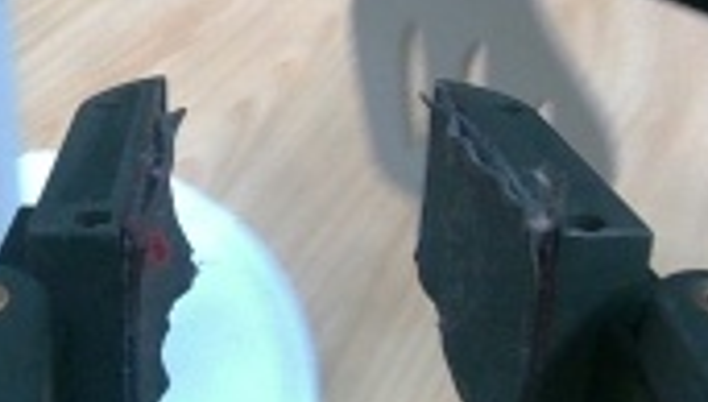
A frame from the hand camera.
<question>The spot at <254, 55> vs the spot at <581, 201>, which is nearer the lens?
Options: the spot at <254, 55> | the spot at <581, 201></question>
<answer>the spot at <581, 201></answer>
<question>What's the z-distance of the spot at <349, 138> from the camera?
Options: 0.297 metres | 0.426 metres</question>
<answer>0.426 metres</answer>
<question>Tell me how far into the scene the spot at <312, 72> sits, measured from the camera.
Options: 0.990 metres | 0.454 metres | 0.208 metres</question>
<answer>0.454 metres</answer>
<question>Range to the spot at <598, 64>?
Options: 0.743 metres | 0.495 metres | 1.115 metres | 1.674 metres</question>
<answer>0.495 metres</answer>
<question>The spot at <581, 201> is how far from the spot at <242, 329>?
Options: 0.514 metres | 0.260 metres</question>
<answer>0.260 metres</answer>
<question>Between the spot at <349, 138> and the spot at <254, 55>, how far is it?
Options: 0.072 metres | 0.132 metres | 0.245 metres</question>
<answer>0.072 metres</answer>
